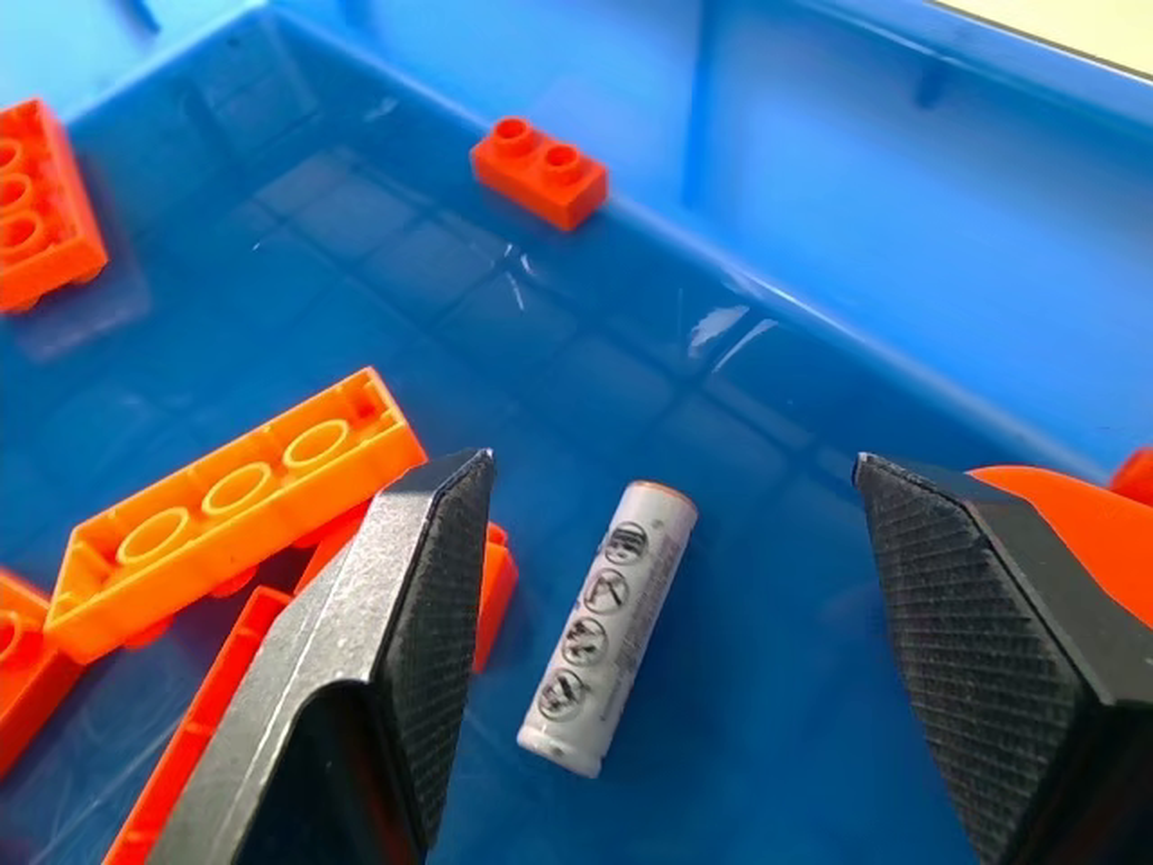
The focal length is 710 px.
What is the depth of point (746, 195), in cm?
17.4
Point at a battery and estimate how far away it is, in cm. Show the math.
Pixel: (579, 703)
Opposite edges: (555, 760), (664, 487)
Size in pixels = sqrt((664 - 555)^2 + (760 - 487)^2) = 294 px
Real size ≈ 5.1 cm
Depth = focal length * real size / size in pixels = 710 * 5.1 / 294 = 12.3 cm
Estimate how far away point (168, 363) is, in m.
0.17
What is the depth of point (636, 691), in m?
0.12
